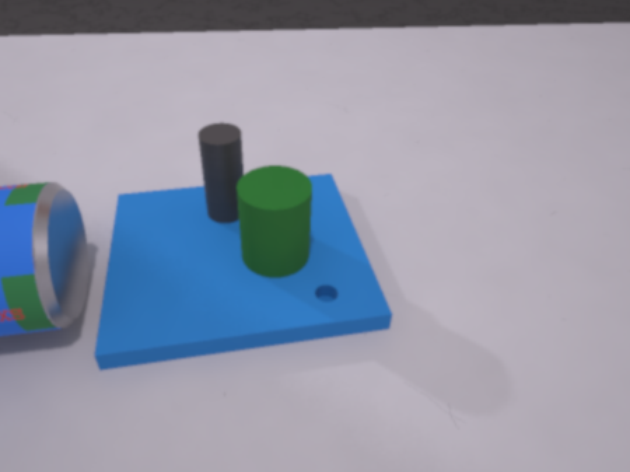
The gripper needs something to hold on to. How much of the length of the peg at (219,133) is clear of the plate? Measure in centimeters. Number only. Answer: 5.7
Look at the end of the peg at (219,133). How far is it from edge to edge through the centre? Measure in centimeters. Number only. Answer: 2.5
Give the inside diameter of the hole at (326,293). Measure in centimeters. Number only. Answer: 1.2
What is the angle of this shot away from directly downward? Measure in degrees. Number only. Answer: 48
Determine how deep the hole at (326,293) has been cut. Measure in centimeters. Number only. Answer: 0.9
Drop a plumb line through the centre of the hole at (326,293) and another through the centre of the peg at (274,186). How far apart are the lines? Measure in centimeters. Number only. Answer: 4.1
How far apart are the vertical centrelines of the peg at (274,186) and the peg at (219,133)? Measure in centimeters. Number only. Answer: 5.0
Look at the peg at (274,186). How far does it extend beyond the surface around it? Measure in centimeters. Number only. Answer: 4.8
